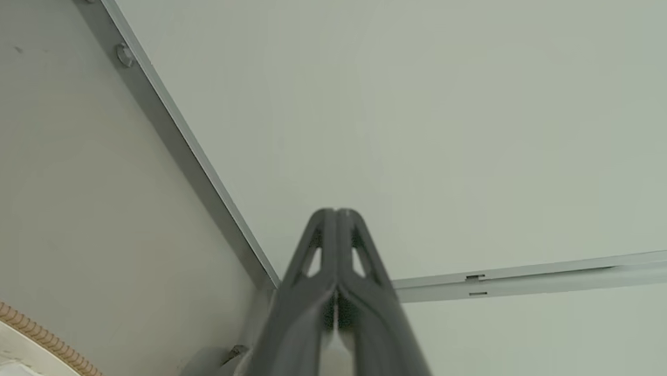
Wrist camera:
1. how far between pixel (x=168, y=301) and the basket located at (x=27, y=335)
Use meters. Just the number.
0.361
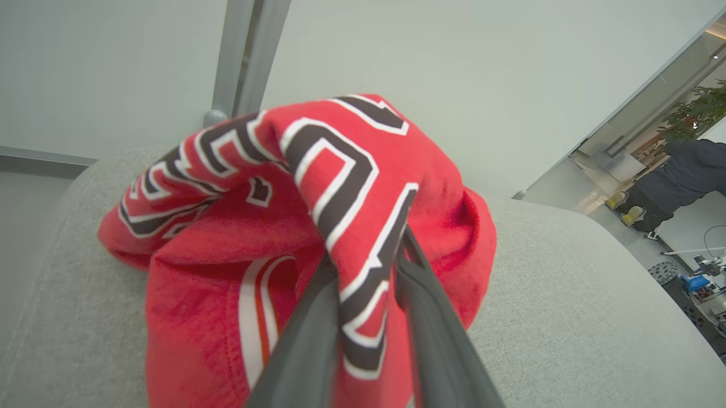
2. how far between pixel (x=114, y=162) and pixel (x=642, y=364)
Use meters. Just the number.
0.593
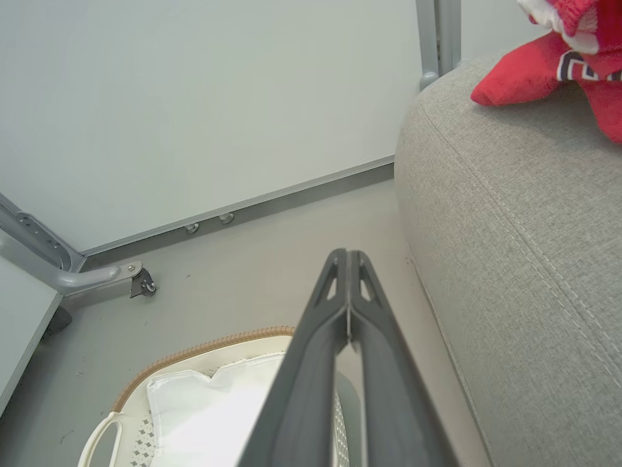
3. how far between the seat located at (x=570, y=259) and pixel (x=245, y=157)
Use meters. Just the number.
0.634
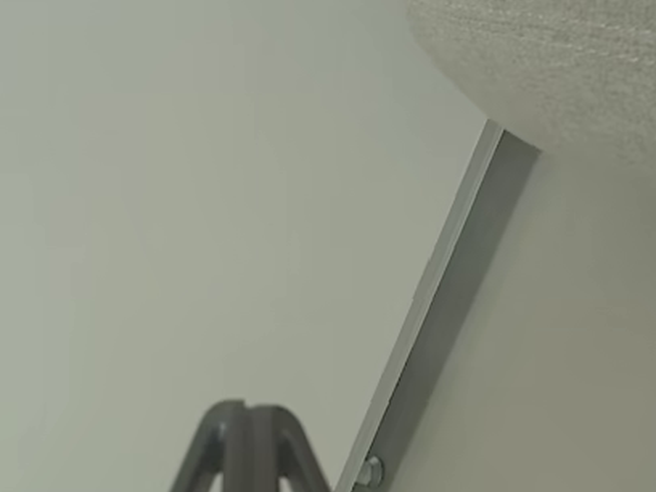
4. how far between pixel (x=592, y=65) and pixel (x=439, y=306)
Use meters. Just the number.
0.625
